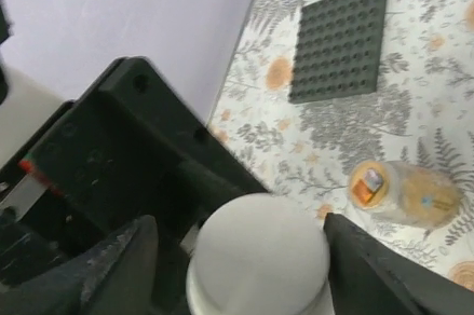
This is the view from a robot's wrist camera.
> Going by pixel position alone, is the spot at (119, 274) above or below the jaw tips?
The spot at (119, 274) appears below the jaw tips in the image.
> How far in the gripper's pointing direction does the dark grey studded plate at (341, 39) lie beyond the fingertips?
The dark grey studded plate: 37.3 cm.
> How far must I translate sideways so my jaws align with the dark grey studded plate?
It comes to 11.4 cm to the right.
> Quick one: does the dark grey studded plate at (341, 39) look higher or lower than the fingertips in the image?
In the image, the dark grey studded plate at (341, 39) appears higher than the fingertips.
